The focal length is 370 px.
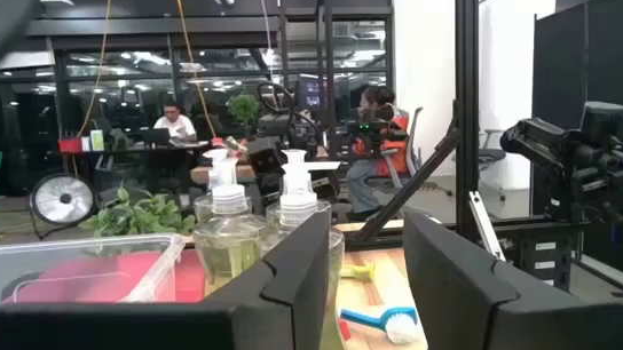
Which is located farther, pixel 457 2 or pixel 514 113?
pixel 514 113

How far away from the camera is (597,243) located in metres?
2.315

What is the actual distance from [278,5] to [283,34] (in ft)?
1.336

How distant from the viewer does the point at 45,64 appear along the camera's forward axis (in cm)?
419.0

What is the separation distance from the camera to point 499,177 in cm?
380.9

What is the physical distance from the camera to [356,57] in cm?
449.3

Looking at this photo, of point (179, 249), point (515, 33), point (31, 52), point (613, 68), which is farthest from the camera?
point (31, 52)

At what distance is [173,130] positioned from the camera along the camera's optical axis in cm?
394.8

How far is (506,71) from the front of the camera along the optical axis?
143.90 inches

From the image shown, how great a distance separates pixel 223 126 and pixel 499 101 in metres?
3.032

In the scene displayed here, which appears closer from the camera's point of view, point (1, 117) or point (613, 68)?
point (613, 68)

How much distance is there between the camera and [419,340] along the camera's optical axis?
0.447 m

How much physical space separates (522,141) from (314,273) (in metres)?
0.901

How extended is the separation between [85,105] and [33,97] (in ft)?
1.795

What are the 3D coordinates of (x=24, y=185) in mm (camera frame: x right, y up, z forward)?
(-3274, -122, 4418)

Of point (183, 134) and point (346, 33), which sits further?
point (346, 33)

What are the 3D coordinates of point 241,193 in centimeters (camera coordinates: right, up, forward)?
(-5.6, -1.5, 30.5)

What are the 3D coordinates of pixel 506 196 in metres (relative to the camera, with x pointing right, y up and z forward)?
(2.028, -0.220, 3.716)

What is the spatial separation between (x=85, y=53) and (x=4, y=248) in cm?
458.5

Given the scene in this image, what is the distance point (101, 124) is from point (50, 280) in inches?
172.31

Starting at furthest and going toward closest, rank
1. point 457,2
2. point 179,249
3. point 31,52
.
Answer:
point 31,52 > point 457,2 > point 179,249

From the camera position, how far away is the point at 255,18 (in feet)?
13.674

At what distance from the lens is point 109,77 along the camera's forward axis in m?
4.253
